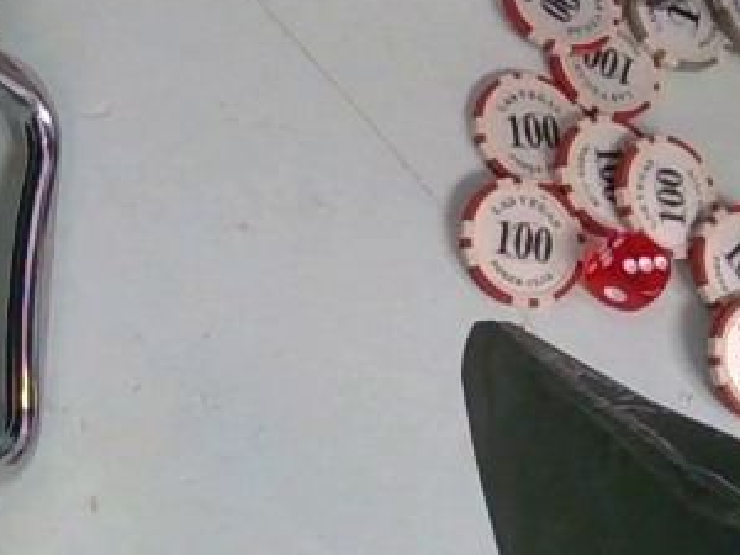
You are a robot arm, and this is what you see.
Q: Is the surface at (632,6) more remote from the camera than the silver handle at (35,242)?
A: yes
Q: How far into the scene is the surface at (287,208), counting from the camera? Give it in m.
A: It's roughly 0.308 m from the lens.
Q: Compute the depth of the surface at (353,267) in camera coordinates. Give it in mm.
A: The surface at (353,267) sits about 312 mm away.
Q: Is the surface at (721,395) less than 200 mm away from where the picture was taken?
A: no
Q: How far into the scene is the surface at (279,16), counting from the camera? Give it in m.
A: Estimated at 0.323 m.
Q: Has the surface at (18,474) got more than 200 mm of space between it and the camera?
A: yes
